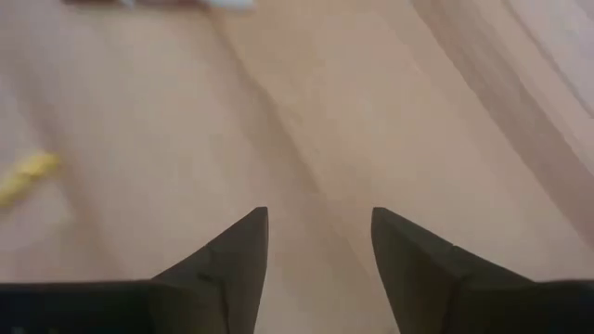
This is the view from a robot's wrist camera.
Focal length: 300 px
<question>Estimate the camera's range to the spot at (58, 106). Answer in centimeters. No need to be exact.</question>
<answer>Close to 20 centimeters.</answer>
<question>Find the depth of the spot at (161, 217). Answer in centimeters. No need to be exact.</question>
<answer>Roughly 18 centimeters from the viewpoint.</answer>
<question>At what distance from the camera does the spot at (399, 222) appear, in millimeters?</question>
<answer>I'd estimate 92 millimeters.</answer>
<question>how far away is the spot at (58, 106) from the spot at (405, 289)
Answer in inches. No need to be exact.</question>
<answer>Straight line: 9 inches.</answer>
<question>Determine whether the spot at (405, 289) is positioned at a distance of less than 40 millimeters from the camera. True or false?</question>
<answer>False</answer>
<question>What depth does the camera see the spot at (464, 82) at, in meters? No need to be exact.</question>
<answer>It's about 0.18 meters away.</answer>
